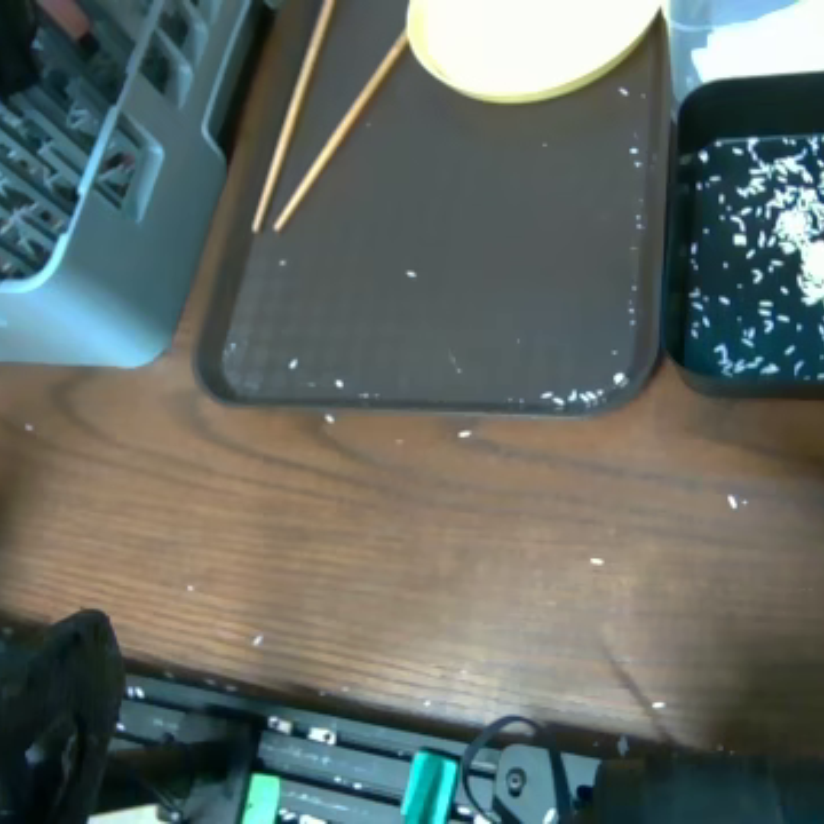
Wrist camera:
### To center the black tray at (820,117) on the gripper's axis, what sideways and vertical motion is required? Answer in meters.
0.194 m to the right / 0.047 m up

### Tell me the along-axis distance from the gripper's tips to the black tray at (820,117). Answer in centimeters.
38.2 cm

